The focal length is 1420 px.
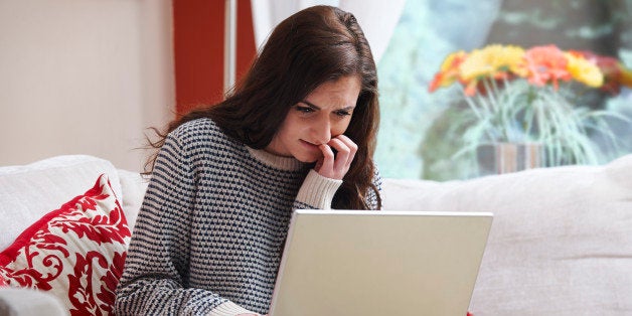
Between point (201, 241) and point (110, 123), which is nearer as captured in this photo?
point (201, 241)

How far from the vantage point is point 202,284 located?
2395 millimetres

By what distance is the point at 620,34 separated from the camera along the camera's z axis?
5534 millimetres

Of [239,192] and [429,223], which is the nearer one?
[429,223]

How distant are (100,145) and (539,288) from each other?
4.92 feet

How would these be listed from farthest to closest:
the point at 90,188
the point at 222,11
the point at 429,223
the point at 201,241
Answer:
the point at 222,11, the point at 90,188, the point at 201,241, the point at 429,223

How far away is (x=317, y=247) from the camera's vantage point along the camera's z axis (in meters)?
1.81

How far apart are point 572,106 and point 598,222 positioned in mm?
2456

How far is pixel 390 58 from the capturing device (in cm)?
558

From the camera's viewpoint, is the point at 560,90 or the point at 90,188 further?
the point at 560,90

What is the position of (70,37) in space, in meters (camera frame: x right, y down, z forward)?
(-0.64, -0.31, 3.70)

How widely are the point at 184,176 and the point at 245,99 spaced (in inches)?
8.3

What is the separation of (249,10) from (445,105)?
1031 millimetres

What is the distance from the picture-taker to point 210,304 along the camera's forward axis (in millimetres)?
2173

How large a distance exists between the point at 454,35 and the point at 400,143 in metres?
0.48

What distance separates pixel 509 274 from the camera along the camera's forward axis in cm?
310

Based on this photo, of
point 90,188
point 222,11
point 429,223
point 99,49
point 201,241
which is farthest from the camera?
point 222,11

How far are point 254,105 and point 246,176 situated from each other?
5.2 inches

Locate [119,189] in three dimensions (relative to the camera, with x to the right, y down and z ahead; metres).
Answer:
(-0.41, 0.07, 2.97)

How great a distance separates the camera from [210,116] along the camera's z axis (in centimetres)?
254

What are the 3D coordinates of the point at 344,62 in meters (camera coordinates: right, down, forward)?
(0.05, -0.16, 2.39)

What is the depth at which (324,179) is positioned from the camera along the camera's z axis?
2.50m

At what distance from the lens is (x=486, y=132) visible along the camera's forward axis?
5528 millimetres
